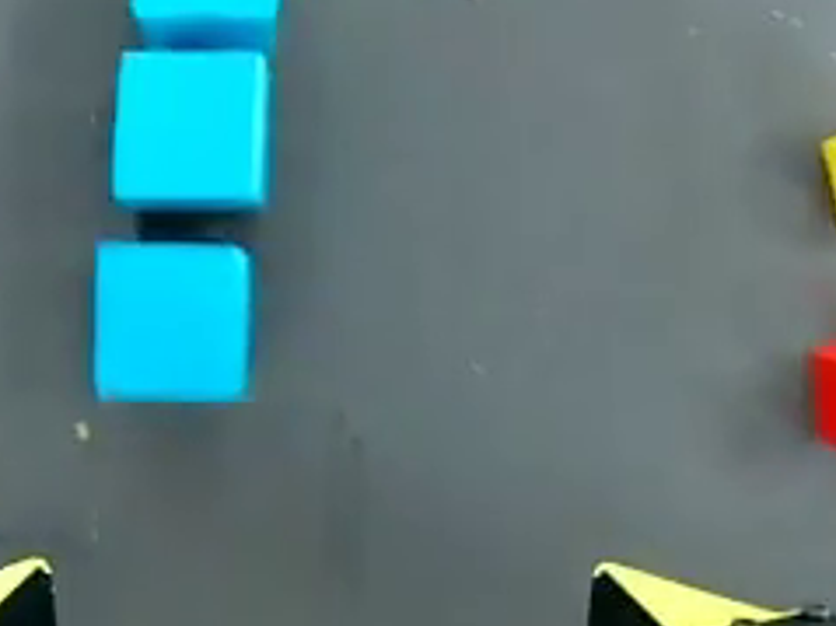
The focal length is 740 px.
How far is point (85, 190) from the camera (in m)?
0.170
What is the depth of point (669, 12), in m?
0.177
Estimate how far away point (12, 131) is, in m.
0.168
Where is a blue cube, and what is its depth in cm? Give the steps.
Position in the image: (169, 299)
Endpoints: (173, 243), (173, 400)
Apparent span = 400 - 243 = 157 px
Real span ~ 3.1 cm
Depth = focal length * real span / apparent span = 740 * 3.1 / 157 = 14.6 cm
